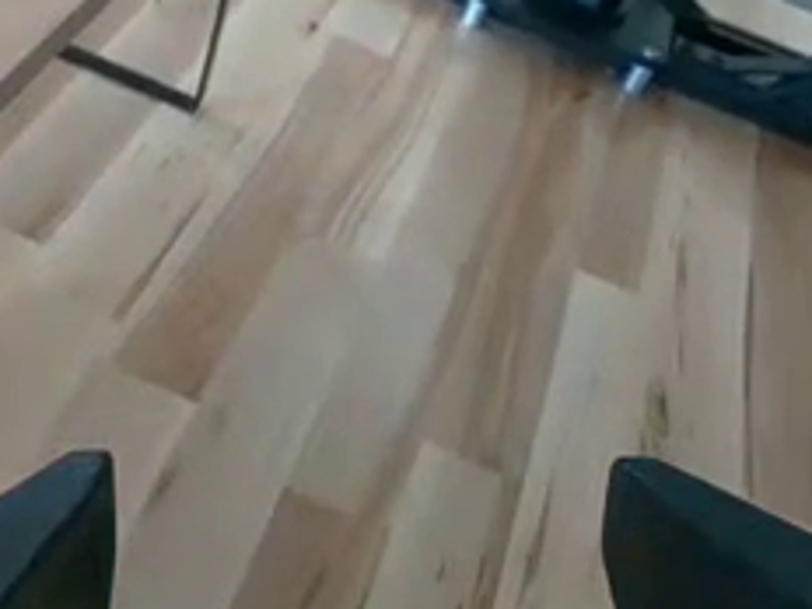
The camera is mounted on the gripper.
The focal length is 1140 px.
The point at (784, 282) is 0.0 cm above the tabletop.
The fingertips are 26.0 cm off the tabletop.
